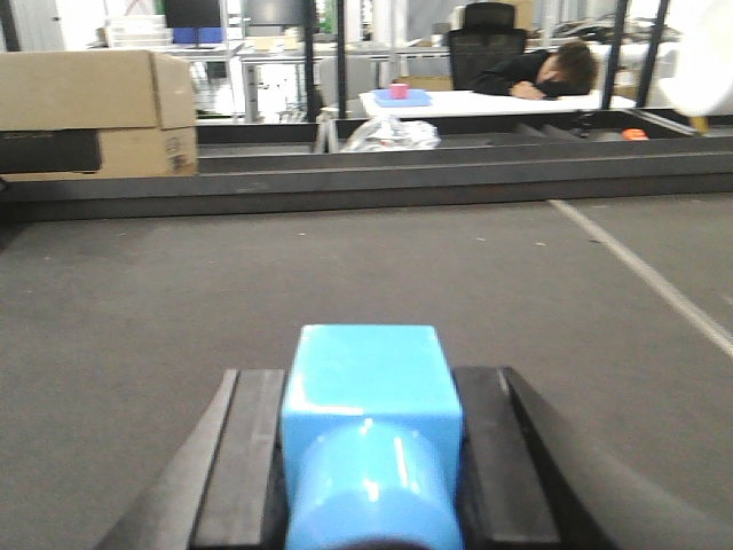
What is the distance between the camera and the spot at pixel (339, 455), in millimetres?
About 84 millimetres from the camera.
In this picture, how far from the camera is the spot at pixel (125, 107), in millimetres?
Close to 990 millimetres.
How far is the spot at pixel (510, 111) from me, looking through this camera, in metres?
Its depth is about 2.048 metres.
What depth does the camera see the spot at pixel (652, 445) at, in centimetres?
The camera is 50.8 centimetres from the spot at pixel (652, 445).
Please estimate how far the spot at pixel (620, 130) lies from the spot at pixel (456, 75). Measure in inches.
It comes to 48.6 inches.
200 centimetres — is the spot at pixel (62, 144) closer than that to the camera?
Yep
